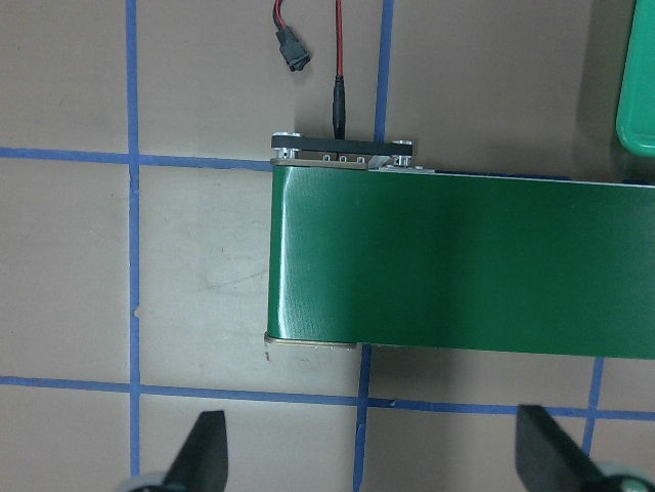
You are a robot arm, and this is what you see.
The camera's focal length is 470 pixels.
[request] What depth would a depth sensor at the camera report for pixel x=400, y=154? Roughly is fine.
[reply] The depth is 41 cm.
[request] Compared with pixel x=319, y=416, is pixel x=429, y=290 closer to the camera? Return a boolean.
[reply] true
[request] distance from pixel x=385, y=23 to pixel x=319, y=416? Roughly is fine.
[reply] Close to 40 cm.
